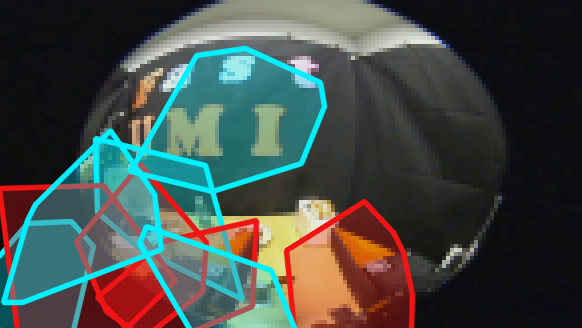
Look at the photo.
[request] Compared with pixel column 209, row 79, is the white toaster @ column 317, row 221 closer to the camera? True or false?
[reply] true
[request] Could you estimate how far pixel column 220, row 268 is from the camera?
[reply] From where the picture was taken, pixel column 220, row 268 is about 6.2 centimetres away.
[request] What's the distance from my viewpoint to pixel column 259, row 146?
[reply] Judging by eye, pixel column 259, row 146 is 74.2 centimetres from the camera.
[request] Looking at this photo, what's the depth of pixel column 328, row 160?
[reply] Measured from the camera, pixel column 328, row 160 is 86.6 centimetres away.
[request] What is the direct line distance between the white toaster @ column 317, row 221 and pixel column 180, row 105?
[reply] As the crow flies, the white toaster @ column 317, row 221 to pixel column 180, row 105 is 93.2 centimetres.
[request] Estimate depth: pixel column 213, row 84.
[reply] Measured from the camera, pixel column 213, row 84 is 58.5 centimetres away.
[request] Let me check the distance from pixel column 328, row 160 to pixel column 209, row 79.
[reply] Pixel column 328, row 160 and pixel column 209, row 79 sit about 89.9 centimetres from each other.
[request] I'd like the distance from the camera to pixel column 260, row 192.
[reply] Pixel column 260, row 192 lies at roughly 80.6 centimetres from the camera.
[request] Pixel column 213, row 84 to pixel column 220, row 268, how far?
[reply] The distance separating pixel column 213, row 84 and pixel column 220, row 268 is roughly 87.0 centimetres.
